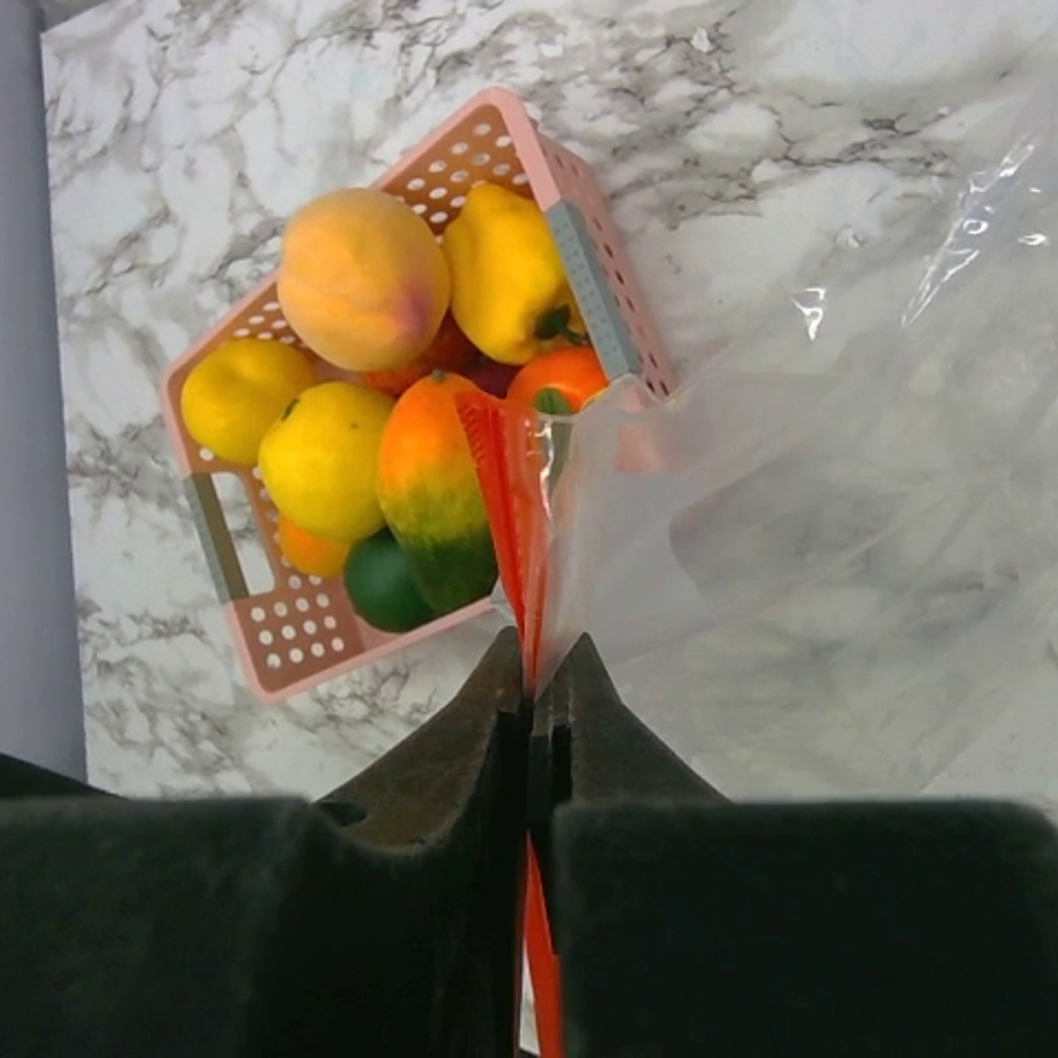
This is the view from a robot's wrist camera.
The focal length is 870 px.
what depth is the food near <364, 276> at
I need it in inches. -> 14.5 inches
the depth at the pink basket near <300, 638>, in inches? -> 20.6 inches
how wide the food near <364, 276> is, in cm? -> 7.6 centimetres
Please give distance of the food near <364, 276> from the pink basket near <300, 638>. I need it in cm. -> 24.5 centimetres
